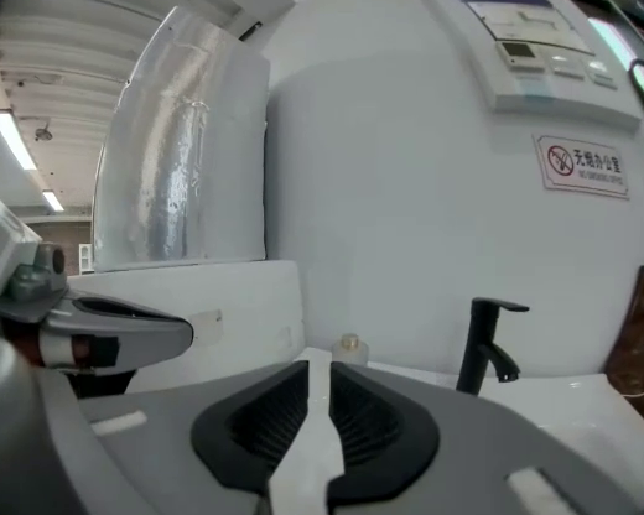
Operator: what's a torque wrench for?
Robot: it's for tightening a bolt or nut to a specific torque so it's neither too loose nor too tight.
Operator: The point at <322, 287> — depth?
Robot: about 438 mm
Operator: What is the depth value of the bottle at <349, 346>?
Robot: about 304 mm
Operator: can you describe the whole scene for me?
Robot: a gripper with black fingers points toward a white sink area with a black faucet and a small pale bottle near a plain white wall. on the left there's a tall shiny silver panel standing above a white block, with part of another robot arm in front of it. a no smoking sign and some wall-mounted controls are on the right, and ceiling lights show at the upper left.
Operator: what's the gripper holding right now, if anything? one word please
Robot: nothing
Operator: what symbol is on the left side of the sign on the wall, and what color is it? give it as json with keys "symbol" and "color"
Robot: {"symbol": "no smoking", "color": "red"}
